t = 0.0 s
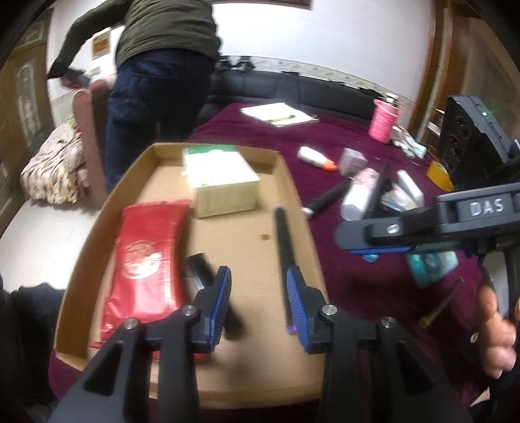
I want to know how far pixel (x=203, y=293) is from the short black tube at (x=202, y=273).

Close to 0.07 m.

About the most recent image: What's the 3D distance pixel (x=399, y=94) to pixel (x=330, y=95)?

approx 0.81 m

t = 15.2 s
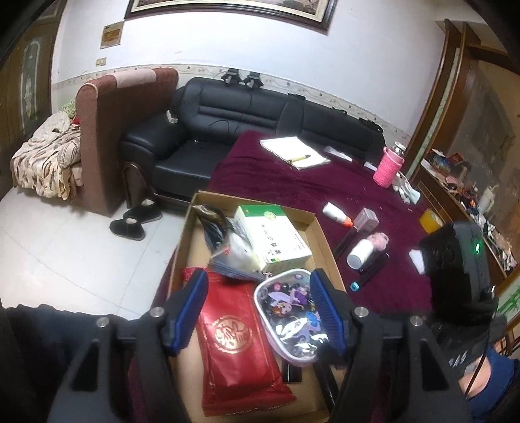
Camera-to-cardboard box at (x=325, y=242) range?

It's roughly 0.30 m from the lens.

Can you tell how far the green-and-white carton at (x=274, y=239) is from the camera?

About 0.25 m from the camera.

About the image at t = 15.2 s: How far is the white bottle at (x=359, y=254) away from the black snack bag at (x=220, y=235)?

Best guess: 0.23 m.

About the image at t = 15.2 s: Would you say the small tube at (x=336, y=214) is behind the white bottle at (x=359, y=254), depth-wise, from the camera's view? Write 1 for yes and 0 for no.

1

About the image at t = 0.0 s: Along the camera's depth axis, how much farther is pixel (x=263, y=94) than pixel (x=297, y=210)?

Something like 1.04 m.

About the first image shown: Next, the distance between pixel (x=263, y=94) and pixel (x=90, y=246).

1.46 m

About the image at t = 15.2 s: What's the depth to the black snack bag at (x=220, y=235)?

About 0.23 m from the camera.

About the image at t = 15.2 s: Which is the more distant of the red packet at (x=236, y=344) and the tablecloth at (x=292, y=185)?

That would be the tablecloth.

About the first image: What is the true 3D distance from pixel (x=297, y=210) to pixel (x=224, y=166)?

Roughly 0.10 m.

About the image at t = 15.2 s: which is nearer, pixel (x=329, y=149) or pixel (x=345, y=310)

Going with pixel (x=345, y=310).

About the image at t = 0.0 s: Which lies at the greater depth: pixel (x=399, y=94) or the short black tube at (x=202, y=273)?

I think pixel (x=399, y=94).

